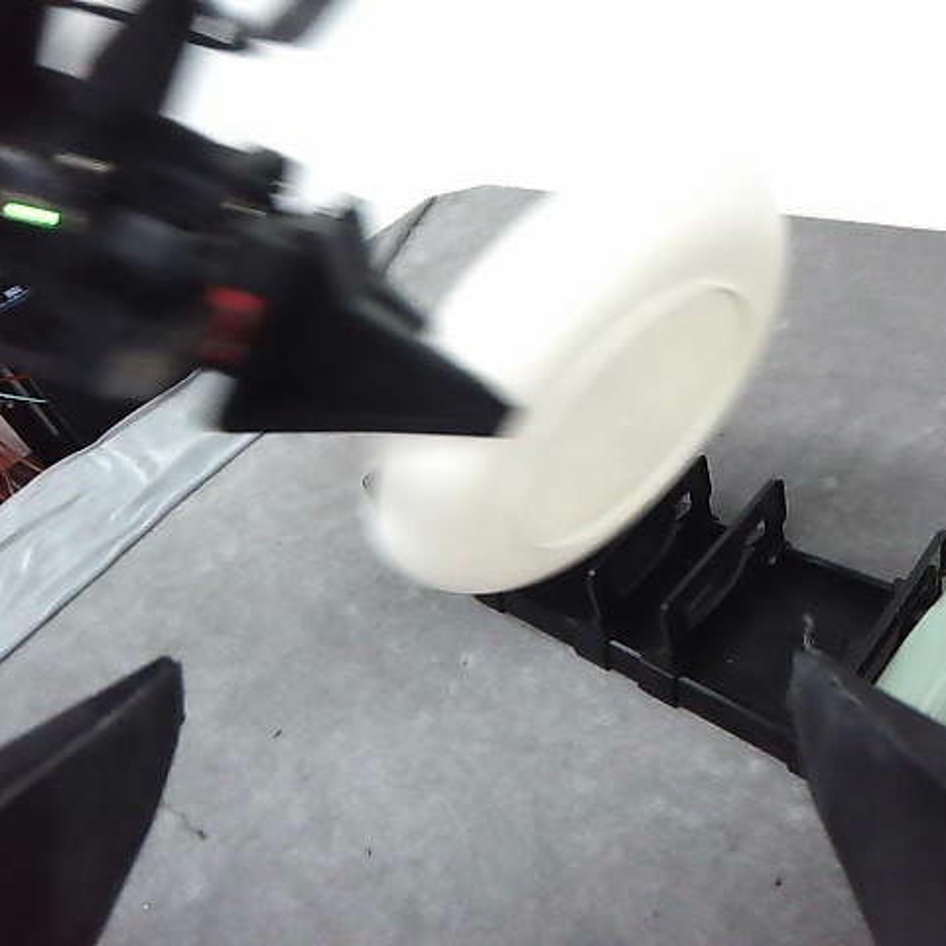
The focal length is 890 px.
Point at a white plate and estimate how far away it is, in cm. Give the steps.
Location: (617, 316)
Edge pixels: (427, 581), (719, 166)
Size in the image = √((719 − 427)² + (581 − 166)²) = 507 px
Physical size ≈ 17.8 cm
Depth = focal length × physical size / size in the image = 890 × 17.8 / 507 = 31.2 cm
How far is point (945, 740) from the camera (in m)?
0.097
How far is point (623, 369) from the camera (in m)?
0.308
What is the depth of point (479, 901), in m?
0.429
